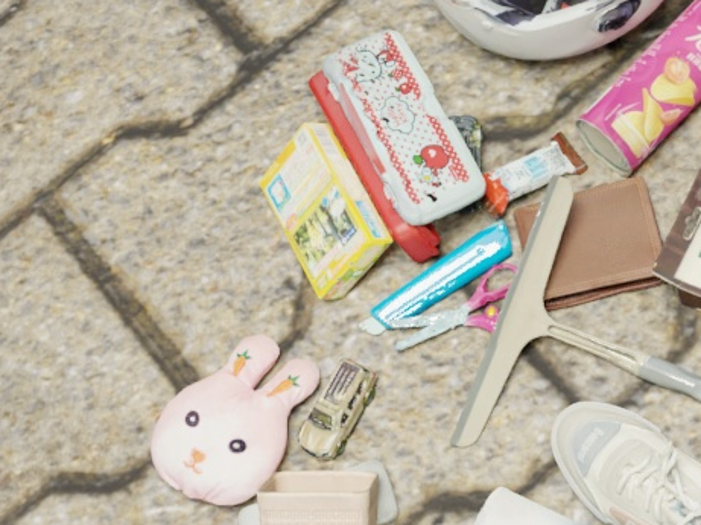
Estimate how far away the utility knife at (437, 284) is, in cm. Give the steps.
Edges: (363, 328), (509, 232)
Real size parallel to the image plane ≈ 15.6 cm
Size in pixels = √((509 - 363)² + (328 - 232)²) = 175 px
Focal length ≈ 1400 px
Distance from the camera = focal length × real size / size in pixels = 1400 × 15.6 / 175 = 124.8 cm
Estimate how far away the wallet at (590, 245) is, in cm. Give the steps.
Edges: (517, 244), (653, 207)
Real size parallel to the image plane ≈ 12.4 cm
Size in pixels = √((653 - 517)² + (244 - 207)²) = 141 px
Distance from the camera = focal length × real size / size in pixels = 1400 × 12.4 / 141 = 123.1 cm
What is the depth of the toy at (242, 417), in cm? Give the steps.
Edges: (273, 340), (187, 497)
Real size parallel to the image plane ≈ 15.7 cm
Size in pixels = √((273 - 187)² + (497 - 340)²) = 179 px
Distance from the camera = focal length × real size / size in pixels = 1400 × 15.7 / 179 = 122.8 cm
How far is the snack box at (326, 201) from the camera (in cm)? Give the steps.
Edges: (287, 143), (360, 279)
Real size parallel to the image plane ≈ 13.9 cm
Size in pixels = √((360 - 287)² + (279 - 143)²) = 154 px
Distance from the camera = focal length × real size / size in pixels = 1400 × 13.9 / 154 = 126.4 cm
